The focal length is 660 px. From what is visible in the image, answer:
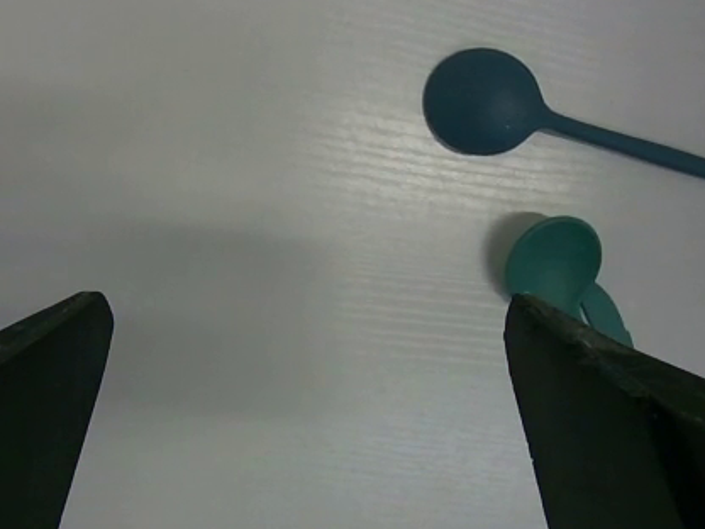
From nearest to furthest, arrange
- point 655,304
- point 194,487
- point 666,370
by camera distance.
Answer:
point 666,370, point 194,487, point 655,304

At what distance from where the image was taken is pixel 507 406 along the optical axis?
28.3 centimetres

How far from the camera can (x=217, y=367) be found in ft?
0.850

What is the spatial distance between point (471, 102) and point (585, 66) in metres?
0.054

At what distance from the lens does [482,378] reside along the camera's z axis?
280 mm

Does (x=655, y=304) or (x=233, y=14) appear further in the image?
(x=655, y=304)

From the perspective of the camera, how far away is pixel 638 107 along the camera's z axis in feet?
0.896

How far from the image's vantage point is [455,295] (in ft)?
0.891

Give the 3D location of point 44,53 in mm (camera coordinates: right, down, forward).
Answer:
(-111, -76, 230)

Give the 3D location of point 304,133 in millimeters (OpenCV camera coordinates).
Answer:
(-19, -50, 251)

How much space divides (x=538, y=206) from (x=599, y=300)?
0.049 m

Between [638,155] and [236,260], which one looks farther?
[638,155]

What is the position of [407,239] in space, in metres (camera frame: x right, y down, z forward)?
(0.022, -0.010, 0.265)

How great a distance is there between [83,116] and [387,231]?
0.122 meters

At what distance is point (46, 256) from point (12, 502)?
0.154 metres

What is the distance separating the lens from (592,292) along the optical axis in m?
0.280

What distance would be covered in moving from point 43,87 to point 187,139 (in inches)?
2.14

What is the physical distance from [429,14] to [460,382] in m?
0.148

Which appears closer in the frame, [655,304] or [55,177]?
[55,177]

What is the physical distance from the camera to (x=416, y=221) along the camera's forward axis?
0.264 metres

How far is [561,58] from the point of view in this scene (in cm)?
26.4

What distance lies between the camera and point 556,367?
12.0cm

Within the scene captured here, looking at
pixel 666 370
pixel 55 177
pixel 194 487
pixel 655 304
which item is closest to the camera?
pixel 666 370
